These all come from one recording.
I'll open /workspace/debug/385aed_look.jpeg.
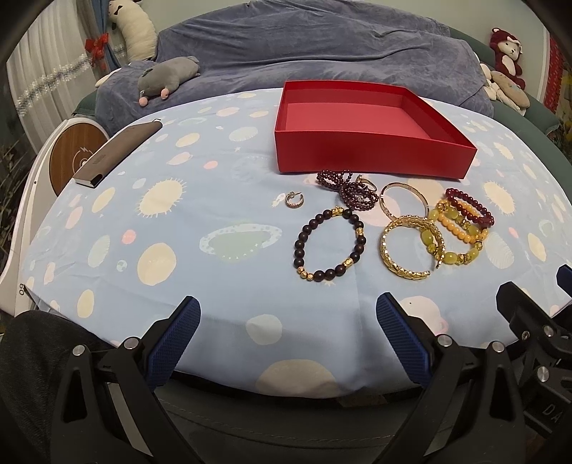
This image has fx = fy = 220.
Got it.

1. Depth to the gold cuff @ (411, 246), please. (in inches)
6.5 inches
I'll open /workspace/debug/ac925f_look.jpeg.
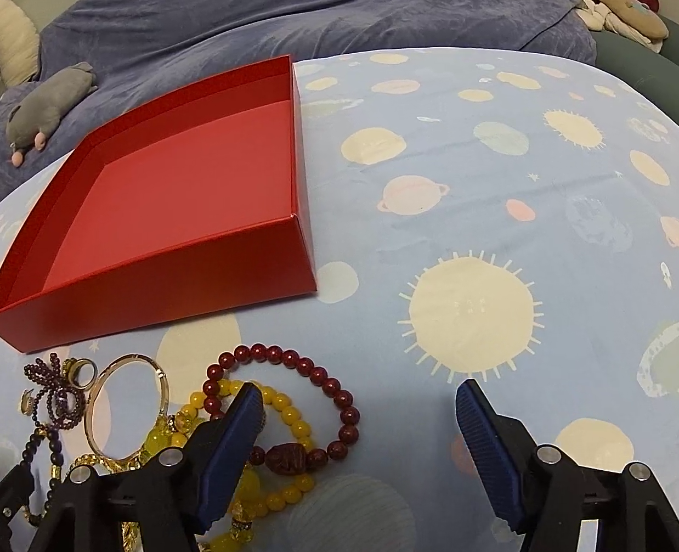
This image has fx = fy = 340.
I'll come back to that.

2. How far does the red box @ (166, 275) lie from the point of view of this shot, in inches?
5.3 inches
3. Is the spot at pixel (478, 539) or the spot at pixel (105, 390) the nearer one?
the spot at pixel (478, 539)
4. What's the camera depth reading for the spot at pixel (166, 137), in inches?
12.2 inches
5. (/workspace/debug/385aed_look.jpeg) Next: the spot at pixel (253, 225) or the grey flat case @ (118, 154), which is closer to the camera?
the spot at pixel (253, 225)
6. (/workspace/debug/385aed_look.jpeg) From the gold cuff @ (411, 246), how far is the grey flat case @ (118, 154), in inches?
19.5 inches
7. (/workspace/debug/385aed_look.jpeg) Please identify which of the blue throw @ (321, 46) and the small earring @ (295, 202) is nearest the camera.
the small earring
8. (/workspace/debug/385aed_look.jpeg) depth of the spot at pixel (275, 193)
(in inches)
8.6 inches
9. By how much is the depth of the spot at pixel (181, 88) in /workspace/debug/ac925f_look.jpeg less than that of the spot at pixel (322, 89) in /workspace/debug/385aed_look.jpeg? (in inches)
3.0 inches
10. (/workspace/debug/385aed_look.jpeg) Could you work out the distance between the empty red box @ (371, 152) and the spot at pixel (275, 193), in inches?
4.3 inches
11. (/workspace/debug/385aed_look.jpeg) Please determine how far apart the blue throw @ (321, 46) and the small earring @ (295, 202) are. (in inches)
50.1 inches
